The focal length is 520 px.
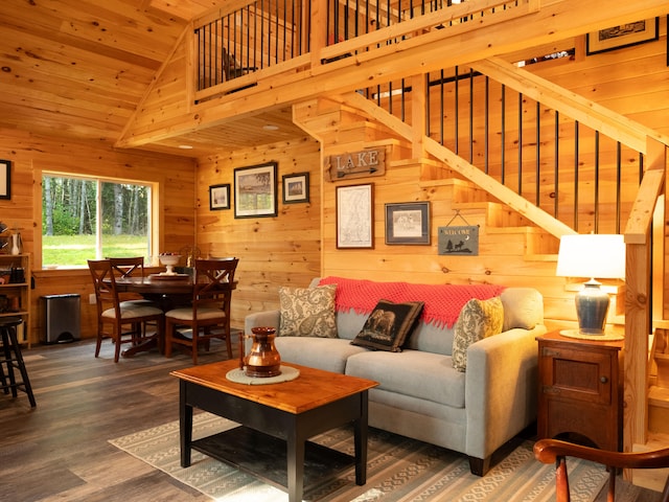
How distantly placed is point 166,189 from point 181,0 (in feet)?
8.26

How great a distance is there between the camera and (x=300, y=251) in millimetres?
6086

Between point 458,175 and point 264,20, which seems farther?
point 264,20

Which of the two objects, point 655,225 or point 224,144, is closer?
point 655,225

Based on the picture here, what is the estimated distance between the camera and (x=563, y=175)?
152 inches

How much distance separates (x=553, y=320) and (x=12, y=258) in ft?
17.6

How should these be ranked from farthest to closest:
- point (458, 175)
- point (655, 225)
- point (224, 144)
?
1. point (224, 144)
2. point (458, 175)
3. point (655, 225)

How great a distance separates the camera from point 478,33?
3.30 m

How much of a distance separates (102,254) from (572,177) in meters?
5.40

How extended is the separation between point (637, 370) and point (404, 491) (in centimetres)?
122

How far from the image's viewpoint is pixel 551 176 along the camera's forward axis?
3.91 m

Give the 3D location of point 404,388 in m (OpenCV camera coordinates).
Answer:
(0.38, 0.75, 2.86)

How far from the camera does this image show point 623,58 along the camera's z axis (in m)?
3.64

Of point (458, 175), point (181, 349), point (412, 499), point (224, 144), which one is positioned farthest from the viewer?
point (224, 144)

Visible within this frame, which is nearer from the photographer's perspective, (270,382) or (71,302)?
(270,382)

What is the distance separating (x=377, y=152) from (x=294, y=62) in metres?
1.13

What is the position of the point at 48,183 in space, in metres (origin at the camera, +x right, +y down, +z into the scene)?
(-3.33, -0.79, 6.09)

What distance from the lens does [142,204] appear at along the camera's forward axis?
6.96m

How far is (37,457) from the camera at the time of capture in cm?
271

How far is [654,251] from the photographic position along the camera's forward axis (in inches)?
122

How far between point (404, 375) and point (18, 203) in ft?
16.1

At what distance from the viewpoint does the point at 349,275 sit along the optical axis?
4340 mm

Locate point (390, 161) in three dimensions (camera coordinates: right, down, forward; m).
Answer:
(0.43, -0.69, 4.01)
